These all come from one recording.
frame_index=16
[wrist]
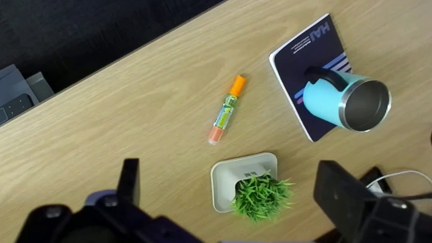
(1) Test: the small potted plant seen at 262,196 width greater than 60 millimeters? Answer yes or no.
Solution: Yes.
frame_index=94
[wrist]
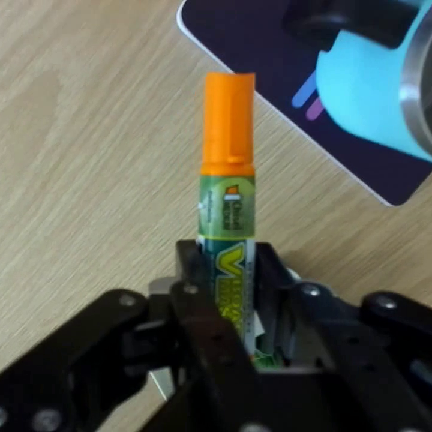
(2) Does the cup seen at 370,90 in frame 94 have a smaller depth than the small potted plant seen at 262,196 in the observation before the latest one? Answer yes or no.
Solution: Yes.
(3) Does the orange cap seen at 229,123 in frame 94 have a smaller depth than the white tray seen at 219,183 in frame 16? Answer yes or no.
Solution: Yes.
